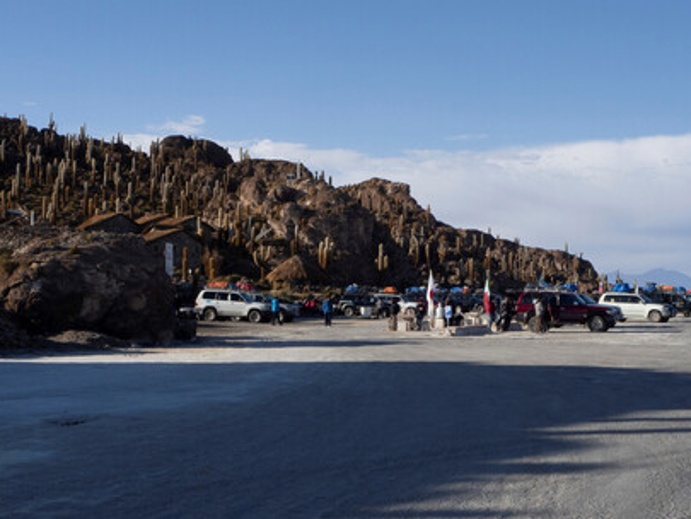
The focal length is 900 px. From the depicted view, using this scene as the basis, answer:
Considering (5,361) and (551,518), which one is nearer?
(551,518)

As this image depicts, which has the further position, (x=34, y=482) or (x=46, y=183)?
(x=46, y=183)

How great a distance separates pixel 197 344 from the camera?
28546 mm

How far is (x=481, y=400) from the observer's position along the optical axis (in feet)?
41.9

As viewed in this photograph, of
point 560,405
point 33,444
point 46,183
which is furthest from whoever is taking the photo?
point 46,183

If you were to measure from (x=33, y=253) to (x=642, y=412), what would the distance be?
2230cm

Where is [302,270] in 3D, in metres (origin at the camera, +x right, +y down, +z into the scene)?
(-3.50, 1.03, 79.06)

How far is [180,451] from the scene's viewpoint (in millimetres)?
8813

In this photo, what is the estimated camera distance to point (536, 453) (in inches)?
337

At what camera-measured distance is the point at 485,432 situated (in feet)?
32.2

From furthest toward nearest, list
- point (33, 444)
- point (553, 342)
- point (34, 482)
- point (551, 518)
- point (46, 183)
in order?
point (46, 183)
point (553, 342)
point (33, 444)
point (34, 482)
point (551, 518)

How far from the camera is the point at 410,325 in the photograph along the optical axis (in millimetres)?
38101

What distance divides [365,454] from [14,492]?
9.90ft

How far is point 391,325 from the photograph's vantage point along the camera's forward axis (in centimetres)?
4004

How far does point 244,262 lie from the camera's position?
3131 inches

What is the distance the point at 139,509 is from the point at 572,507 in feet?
10.1

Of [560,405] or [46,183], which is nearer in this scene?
[560,405]

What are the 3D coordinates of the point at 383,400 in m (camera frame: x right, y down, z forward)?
(0.55, 2.02, 12.87)

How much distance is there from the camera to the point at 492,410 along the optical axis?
38.2ft

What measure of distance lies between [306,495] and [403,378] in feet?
31.1

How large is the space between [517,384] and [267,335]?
64.3 feet

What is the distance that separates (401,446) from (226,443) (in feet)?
5.86

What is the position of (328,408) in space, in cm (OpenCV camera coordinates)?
(-20, 198, 1198)
